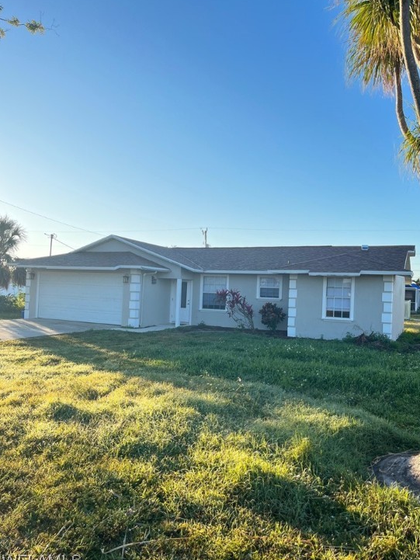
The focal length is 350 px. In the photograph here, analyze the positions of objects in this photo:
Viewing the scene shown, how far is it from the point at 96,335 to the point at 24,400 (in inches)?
303

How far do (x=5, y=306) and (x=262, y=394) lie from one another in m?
21.4

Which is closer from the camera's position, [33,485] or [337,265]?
[33,485]

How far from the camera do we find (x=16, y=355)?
9.07m

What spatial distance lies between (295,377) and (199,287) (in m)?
11.2

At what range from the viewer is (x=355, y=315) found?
13.7 m

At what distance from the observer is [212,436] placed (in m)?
4.12

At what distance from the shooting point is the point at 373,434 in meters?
4.48

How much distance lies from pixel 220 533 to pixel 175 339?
10094 millimetres

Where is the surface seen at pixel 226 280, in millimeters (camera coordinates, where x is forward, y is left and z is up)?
(17640, -814, -44)

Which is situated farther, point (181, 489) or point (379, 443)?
point (379, 443)

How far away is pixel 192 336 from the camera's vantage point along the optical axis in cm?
1366

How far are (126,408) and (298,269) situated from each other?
10594 mm

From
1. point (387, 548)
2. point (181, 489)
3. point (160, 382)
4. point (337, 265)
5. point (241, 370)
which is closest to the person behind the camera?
point (387, 548)

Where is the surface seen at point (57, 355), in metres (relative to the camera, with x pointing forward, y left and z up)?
(9.23, 3.96, -1.96)

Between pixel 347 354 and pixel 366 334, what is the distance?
4.05 m

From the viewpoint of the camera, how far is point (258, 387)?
6.39 metres

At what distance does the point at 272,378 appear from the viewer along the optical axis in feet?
23.9

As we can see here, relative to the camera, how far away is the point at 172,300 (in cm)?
1842

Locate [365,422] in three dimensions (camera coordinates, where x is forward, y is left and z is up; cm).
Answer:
(475, -209, -191)

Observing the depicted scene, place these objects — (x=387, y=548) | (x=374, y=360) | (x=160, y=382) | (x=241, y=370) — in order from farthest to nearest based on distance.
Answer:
(x=374, y=360), (x=241, y=370), (x=160, y=382), (x=387, y=548)

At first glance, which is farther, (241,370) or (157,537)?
(241,370)

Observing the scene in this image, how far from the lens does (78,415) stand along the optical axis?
479 cm
